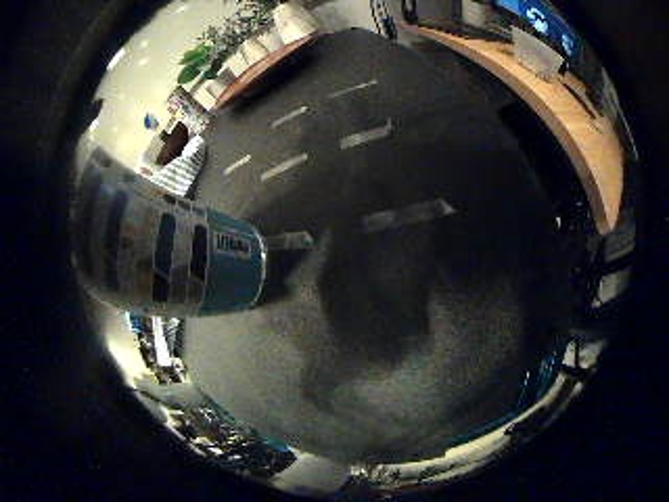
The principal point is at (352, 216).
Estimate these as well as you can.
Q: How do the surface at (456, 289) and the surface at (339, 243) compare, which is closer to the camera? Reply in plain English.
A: Of the surface at (456, 289) and the surface at (339, 243), the lower depth value goes to the surface at (456, 289).
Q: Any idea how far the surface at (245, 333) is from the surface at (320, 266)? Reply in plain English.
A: The 3D distance between the surface at (245, 333) and the surface at (320, 266) comes to 8.9 centimeters.
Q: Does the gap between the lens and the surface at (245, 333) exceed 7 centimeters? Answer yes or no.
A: Yes.
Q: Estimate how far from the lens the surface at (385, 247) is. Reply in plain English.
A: From the lens, the surface at (385, 247) is about 8.3 centimeters away.
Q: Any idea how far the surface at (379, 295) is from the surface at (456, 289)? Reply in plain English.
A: The surface at (456, 289) lies at a distance from the surface at (379, 295) of about 4.0 centimeters.
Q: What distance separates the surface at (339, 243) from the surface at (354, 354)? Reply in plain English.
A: As the crow flies, the surface at (339, 243) to the surface at (354, 354) is 6.5 centimeters.
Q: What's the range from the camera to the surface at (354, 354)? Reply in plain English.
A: In camera coordinates, the surface at (354, 354) has a depth of 6.7 centimeters.
